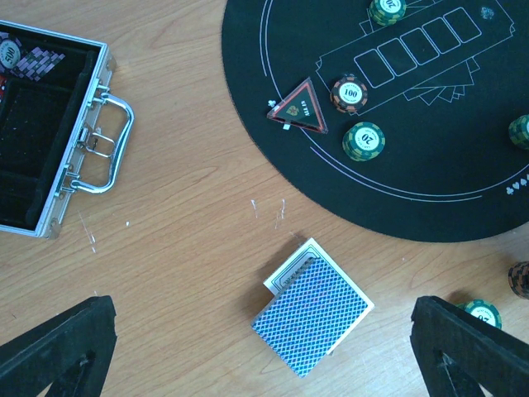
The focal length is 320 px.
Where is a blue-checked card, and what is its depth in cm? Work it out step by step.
Location: (318, 305)
Endpoints: (273, 274), (339, 342)
Span in pixels = sqrt((339 - 273)**2 + (342 - 274)**2) = 95 px
Real span ~ 8.3 cm
Distance from the camera = focal length * real span / span in pixels = 320 * 8.3 / 95 = 28.0 cm
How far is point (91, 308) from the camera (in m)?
0.08
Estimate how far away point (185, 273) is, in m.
0.32
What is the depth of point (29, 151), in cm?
32.6
